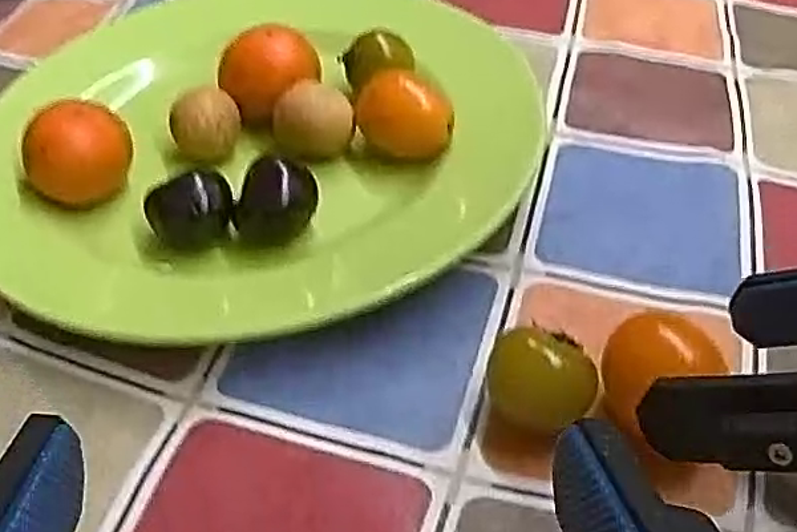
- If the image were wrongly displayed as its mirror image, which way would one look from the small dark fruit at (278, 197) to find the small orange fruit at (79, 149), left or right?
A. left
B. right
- B
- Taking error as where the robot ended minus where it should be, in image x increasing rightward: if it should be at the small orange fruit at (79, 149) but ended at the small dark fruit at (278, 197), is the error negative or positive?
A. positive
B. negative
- A
